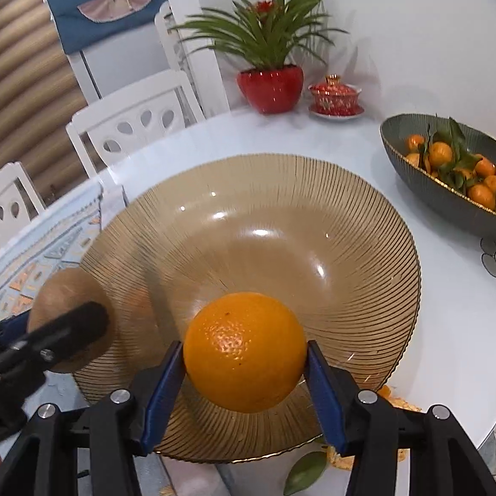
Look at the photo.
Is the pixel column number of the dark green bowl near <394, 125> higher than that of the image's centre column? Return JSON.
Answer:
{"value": "yes"}
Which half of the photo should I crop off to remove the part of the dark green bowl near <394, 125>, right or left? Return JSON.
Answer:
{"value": "right"}
